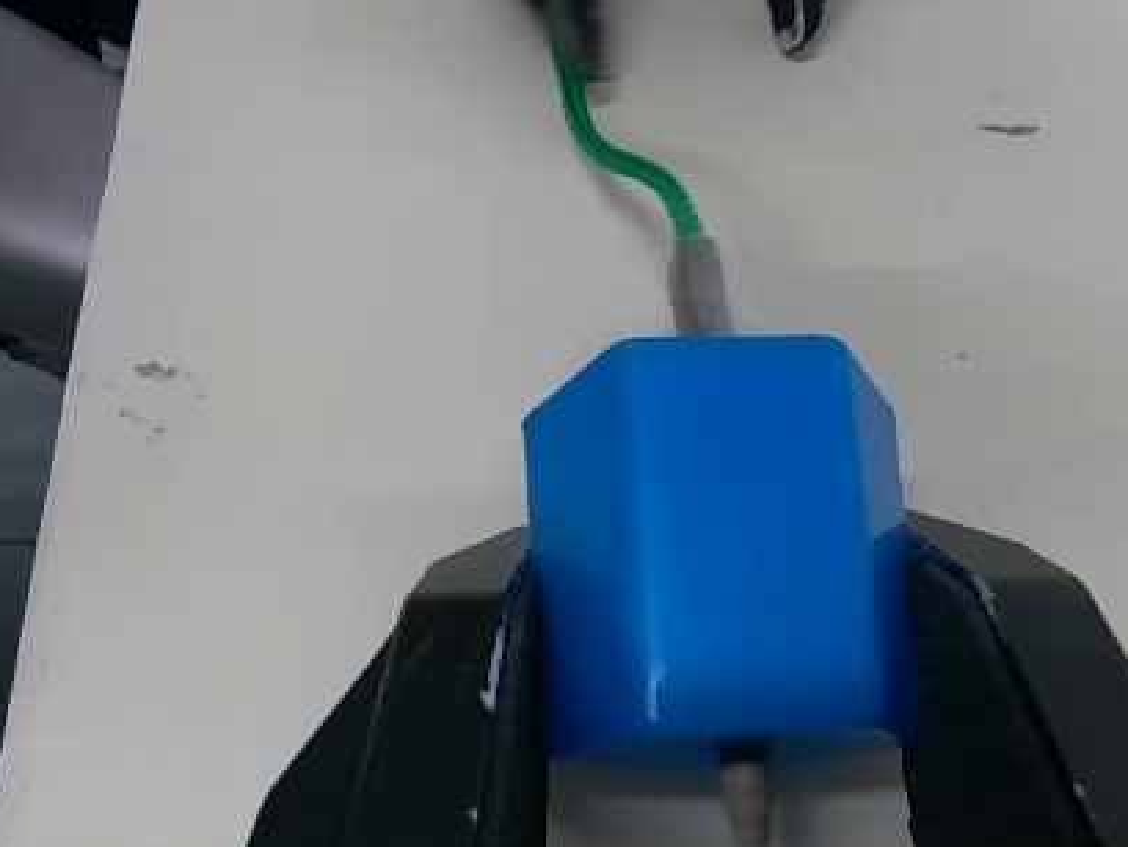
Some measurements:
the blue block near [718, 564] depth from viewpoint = 8 cm
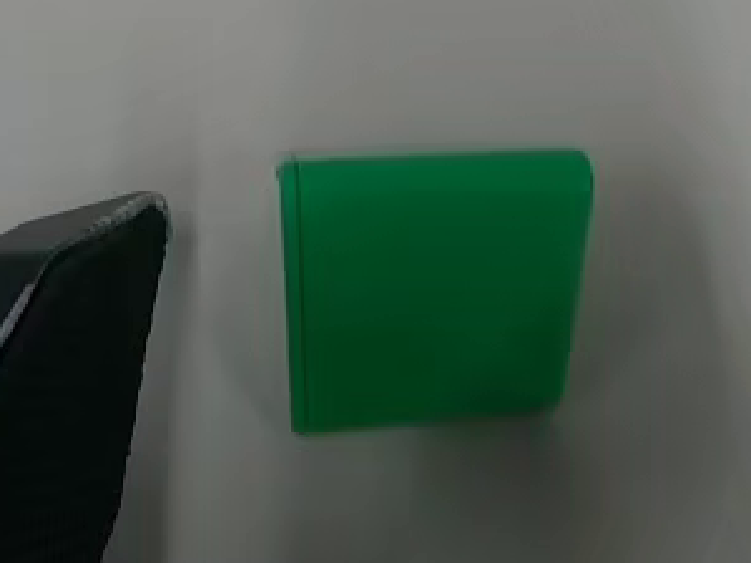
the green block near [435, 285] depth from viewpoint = 10 cm
